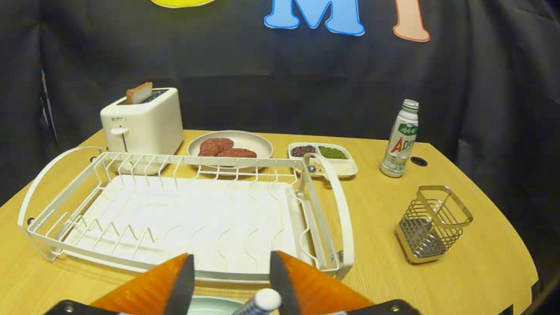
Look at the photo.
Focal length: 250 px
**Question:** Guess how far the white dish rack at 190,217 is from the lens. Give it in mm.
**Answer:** The depth is 368 mm.

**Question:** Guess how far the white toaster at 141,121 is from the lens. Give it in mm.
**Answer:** The depth is 400 mm.

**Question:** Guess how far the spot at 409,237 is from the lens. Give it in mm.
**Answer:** The depth is 345 mm.

